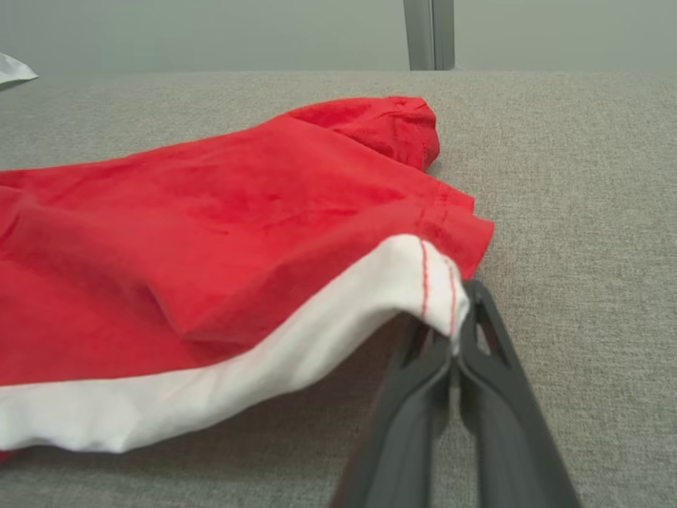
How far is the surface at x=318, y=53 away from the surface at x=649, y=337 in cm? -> 67.2 centimeters
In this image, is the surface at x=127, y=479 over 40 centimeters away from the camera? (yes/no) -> no
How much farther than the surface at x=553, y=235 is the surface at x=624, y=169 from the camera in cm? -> 3.0 centimeters
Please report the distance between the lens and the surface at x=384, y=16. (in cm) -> 67.1 centimeters
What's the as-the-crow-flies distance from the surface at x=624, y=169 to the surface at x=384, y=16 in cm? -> 52.9 centimeters
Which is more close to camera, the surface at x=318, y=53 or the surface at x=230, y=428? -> the surface at x=230, y=428
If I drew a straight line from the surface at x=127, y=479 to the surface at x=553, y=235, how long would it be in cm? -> 18.6 centimeters
